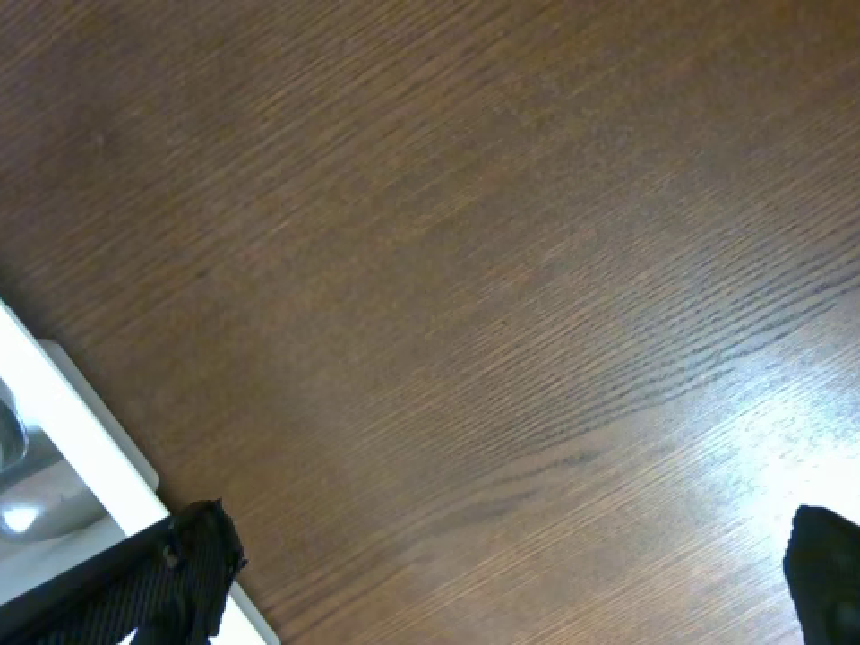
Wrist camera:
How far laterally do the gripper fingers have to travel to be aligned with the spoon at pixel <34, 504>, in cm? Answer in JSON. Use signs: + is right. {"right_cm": -20.4}
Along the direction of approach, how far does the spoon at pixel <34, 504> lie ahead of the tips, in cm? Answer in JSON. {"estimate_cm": 11.9}
